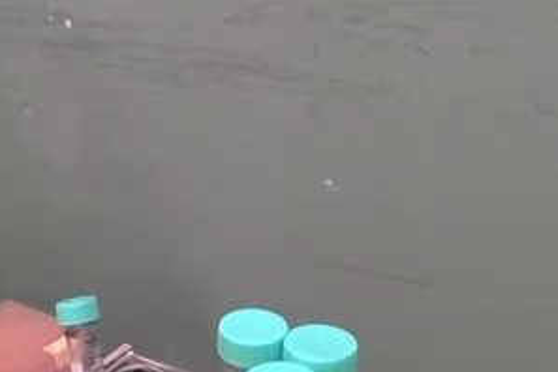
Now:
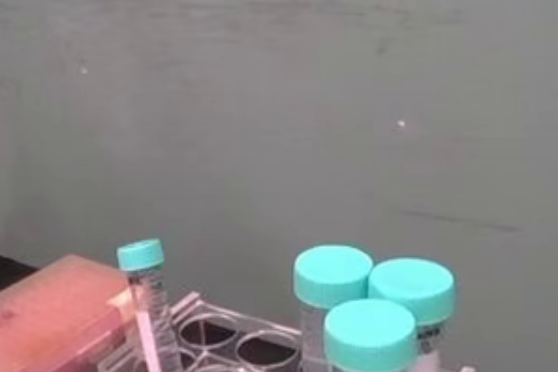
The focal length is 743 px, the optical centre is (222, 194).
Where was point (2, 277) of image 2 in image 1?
out of view
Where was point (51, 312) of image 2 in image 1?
out of view
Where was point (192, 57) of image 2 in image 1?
[134, 107]
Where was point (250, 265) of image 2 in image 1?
[182, 309]
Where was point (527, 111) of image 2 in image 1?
[441, 178]
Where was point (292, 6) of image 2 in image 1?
[230, 67]
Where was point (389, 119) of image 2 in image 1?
[317, 177]
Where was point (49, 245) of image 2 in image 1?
out of view
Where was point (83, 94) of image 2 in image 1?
[26, 135]
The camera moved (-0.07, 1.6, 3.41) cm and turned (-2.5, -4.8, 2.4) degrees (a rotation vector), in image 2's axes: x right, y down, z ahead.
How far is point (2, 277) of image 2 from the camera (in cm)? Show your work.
Same point in image 1: out of view, so can't triangulate
Estimated depth: about 59.3 cm
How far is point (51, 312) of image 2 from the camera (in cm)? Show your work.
Same point in image 1: out of view, so can't triangulate
Estimated depth: about 43.3 cm
